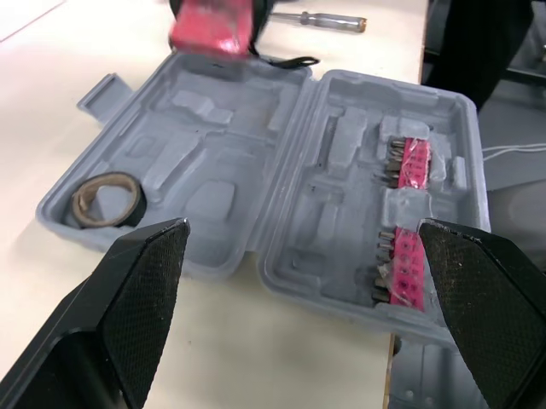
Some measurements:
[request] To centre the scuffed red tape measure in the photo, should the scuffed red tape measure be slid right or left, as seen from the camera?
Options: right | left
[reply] left
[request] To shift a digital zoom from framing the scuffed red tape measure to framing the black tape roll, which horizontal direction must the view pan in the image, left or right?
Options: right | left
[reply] left
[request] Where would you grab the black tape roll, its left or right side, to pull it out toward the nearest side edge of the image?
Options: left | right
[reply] left
